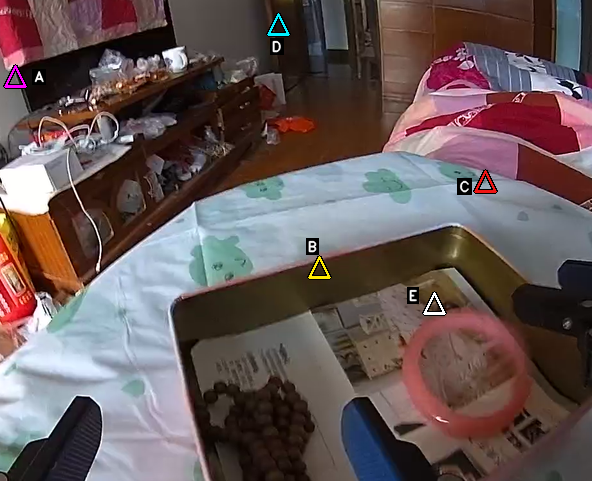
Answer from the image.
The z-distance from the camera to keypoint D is 2942 mm.
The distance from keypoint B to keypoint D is 3265 mm.
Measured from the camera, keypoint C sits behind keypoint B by 159 mm.
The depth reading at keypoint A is 1091 mm.
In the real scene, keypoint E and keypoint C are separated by 205 mm, point to point.
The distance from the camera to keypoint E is 254 mm.
